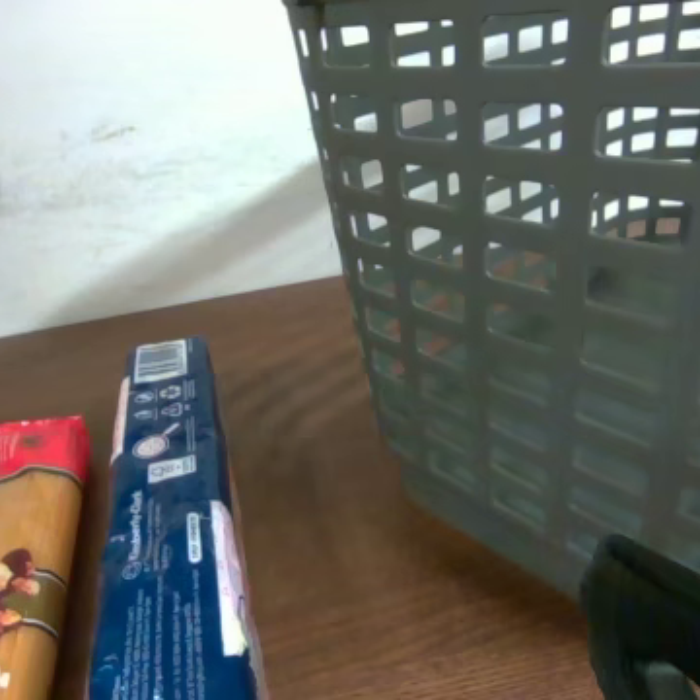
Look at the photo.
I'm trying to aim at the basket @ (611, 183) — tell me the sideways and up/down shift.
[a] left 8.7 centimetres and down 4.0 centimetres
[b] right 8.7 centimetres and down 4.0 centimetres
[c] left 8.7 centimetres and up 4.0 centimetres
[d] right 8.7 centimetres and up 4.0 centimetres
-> [d] right 8.7 centimetres and up 4.0 centimetres
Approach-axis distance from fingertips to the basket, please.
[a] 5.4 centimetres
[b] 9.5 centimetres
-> [b] 9.5 centimetres
